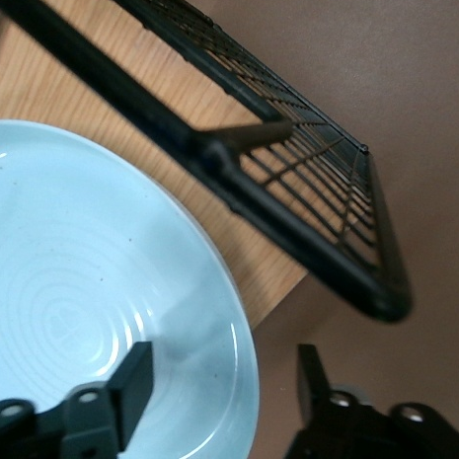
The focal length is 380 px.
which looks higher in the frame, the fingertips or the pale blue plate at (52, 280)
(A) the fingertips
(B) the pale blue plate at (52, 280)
(B) the pale blue plate at (52, 280)
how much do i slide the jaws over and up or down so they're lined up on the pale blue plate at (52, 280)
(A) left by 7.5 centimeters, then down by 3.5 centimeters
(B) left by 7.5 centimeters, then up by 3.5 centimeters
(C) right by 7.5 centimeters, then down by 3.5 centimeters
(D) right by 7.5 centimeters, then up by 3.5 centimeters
(B) left by 7.5 centimeters, then up by 3.5 centimeters
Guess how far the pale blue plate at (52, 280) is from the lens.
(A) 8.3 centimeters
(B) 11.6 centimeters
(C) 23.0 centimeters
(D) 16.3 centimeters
(D) 16.3 centimeters
